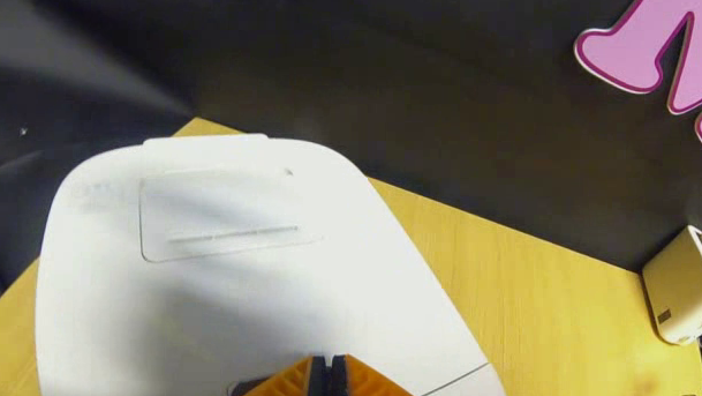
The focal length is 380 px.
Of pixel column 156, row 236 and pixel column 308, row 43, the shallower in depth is pixel column 156, row 236.
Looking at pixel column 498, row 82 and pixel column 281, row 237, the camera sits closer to pixel column 281, row 237.
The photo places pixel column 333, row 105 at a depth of 45.0cm.
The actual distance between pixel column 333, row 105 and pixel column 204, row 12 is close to 20.7cm.
